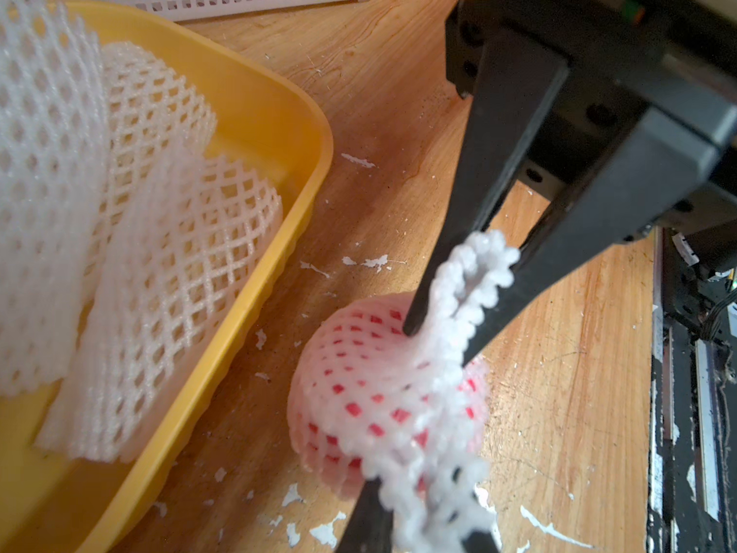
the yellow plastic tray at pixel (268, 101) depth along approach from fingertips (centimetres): 16.3
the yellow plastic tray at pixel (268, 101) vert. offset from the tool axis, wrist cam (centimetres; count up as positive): +9.0
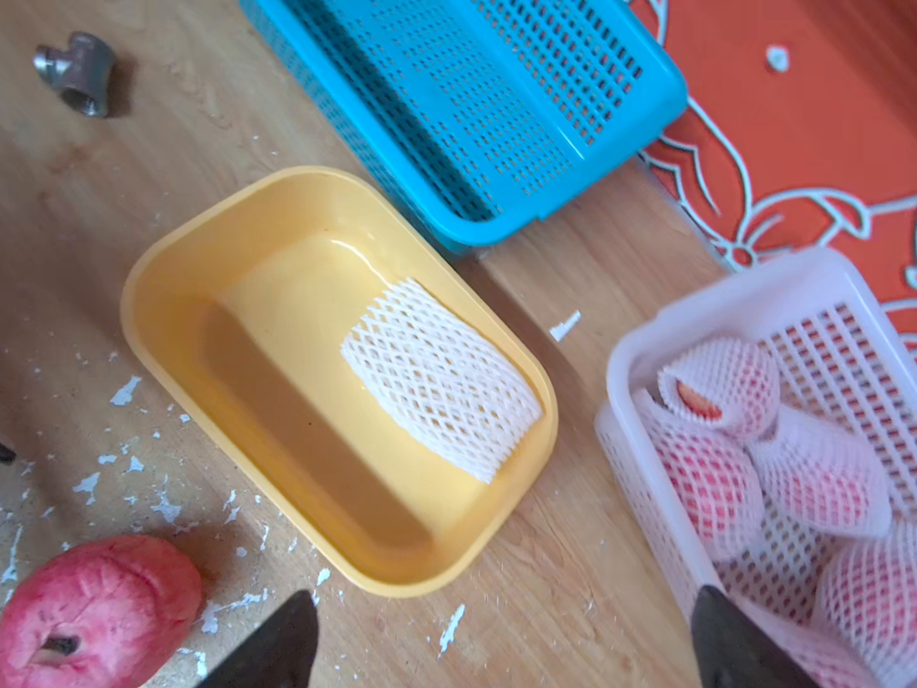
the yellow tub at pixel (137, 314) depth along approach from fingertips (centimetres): 15.4
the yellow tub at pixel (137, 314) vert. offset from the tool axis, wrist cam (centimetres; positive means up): +1.0
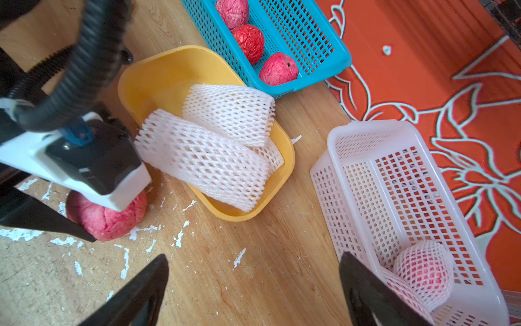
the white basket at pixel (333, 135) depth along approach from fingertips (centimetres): 20.4
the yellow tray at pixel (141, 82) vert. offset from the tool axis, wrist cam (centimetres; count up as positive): +6.3
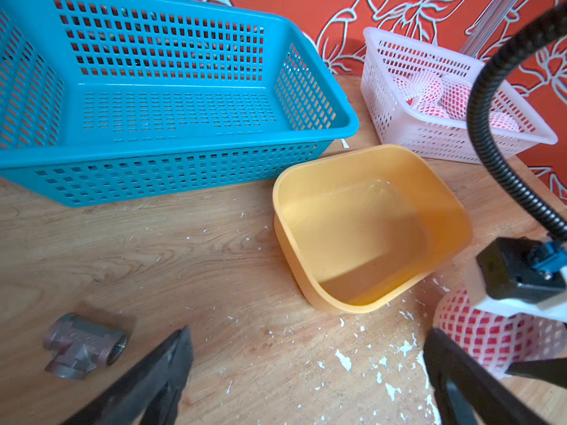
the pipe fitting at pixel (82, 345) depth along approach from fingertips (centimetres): 5.0
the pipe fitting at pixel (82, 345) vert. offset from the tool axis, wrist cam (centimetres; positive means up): -7.7
